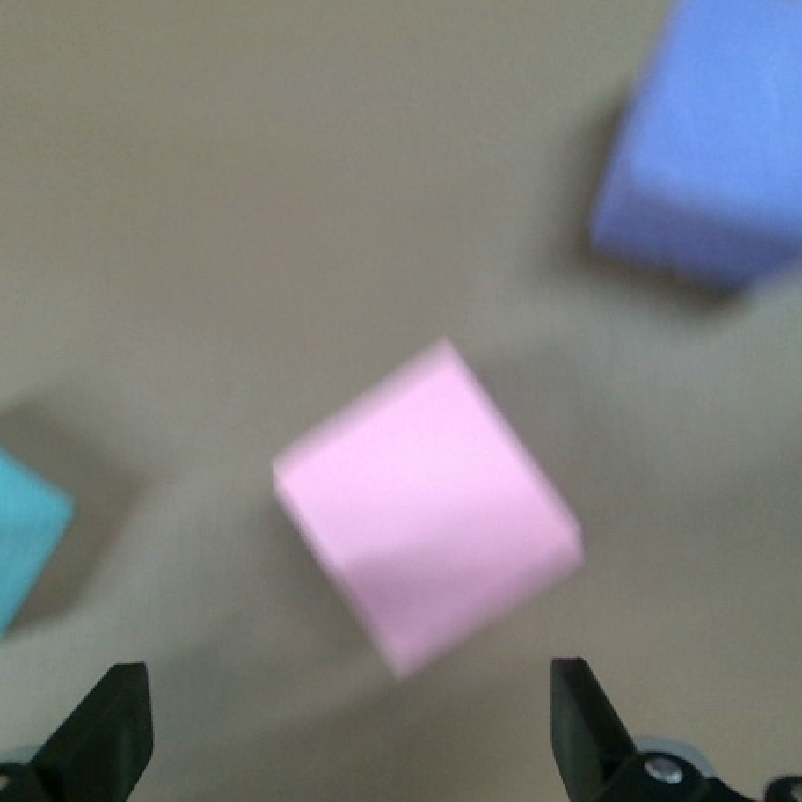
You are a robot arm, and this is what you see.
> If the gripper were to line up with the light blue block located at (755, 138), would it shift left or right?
That's right.
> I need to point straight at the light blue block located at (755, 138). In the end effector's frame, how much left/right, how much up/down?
The gripper should go 101 millimetres to the right and 130 millimetres up.
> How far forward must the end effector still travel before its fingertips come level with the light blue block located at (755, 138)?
Roughly 20 millimetres.
